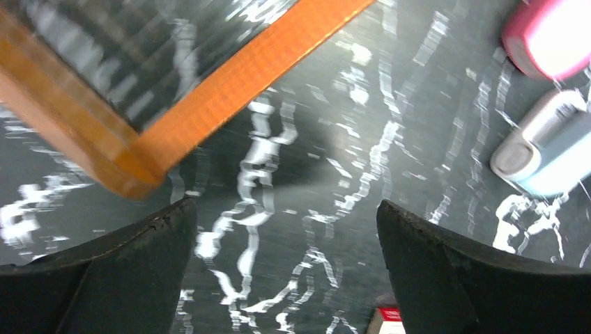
the red-and-white box @ (387, 320) sideways correction: Right by 7.6 centimetres.
the stapler @ (538, 161) sideways correction: Right by 14.7 centimetres.
the pink block @ (546, 38) horizontal side vs hand: Right.
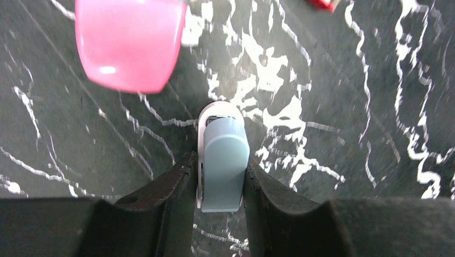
the pink block @ (128, 29) sideways correction: Left by 3.7 centimetres.
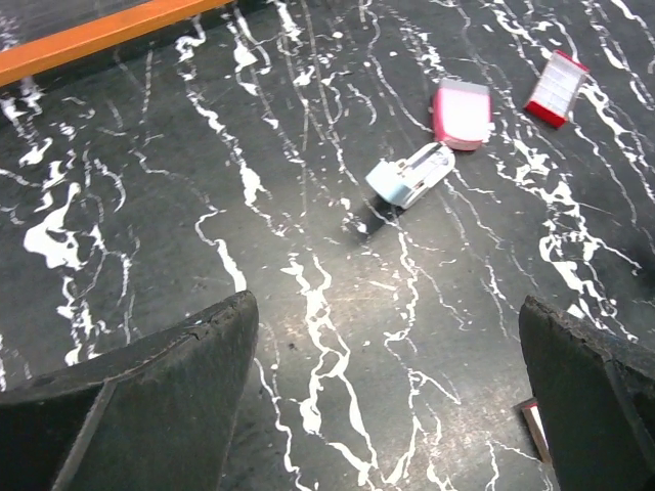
the red-and-white box @ (563, 76) sideways correction: Right by 15.7 centimetres.
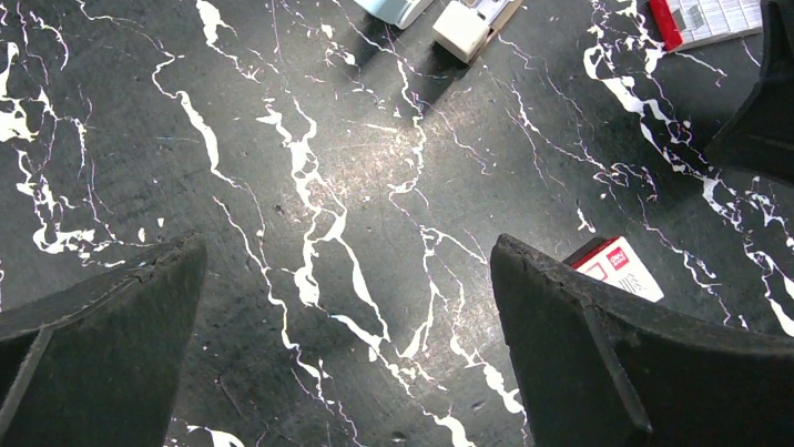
the red-edged staple box @ (704, 11) sideways correction: Right by 21.8 centimetres.
